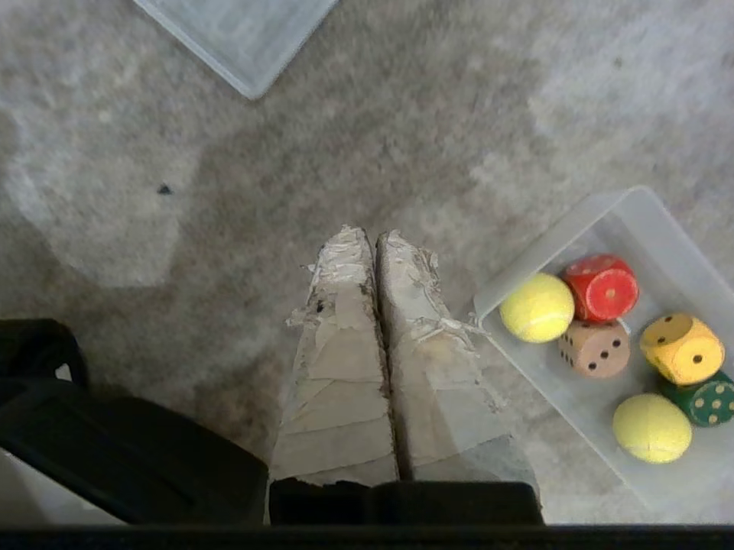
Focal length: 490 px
**To put the yellow die at column 683, row 348 at the image centre by turning the camera, should the camera turn left or right?**
right

**Sweeping sideways from the photo's centre, which direction gets you to the box at column 621, row 224 before you hit the edge, right or left?**
right

**If the camera panned left, would the dark green die at column 710, row 399's distance from the centre of the view grow?**
yes

